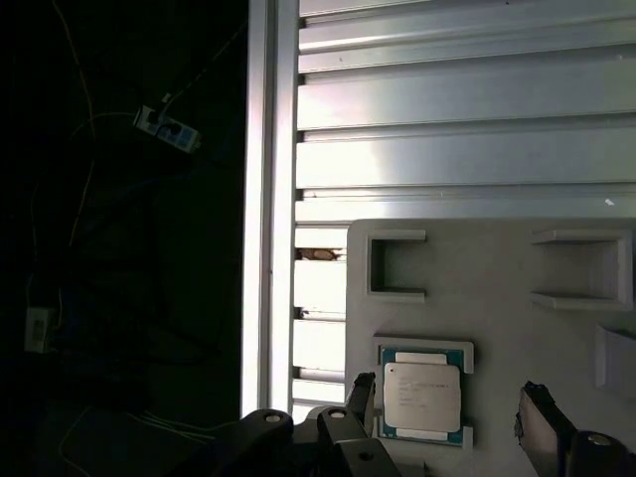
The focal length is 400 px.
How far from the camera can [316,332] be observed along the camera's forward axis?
25.8 centimetres

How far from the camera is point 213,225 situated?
1164mm

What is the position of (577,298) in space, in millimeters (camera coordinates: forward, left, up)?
(199, -134, -27)

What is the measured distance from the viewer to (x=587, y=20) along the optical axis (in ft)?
0.740

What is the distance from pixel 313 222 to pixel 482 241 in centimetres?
10.5

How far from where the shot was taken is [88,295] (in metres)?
1.263

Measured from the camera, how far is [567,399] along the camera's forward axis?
0.215 meters

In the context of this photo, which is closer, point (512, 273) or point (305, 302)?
point (512, 273)

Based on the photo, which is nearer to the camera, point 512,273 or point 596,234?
point 596,234

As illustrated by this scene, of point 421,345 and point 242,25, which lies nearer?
point 421,345

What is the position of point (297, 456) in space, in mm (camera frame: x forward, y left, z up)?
(109, 5, -59)

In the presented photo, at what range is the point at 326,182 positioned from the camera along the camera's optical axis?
0.260 meters

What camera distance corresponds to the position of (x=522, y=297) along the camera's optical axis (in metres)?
0.222

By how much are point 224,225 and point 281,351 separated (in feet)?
3.075

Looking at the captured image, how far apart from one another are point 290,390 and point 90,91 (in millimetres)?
1400

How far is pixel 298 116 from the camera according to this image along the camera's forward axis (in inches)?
10.45

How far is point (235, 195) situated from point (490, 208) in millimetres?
986
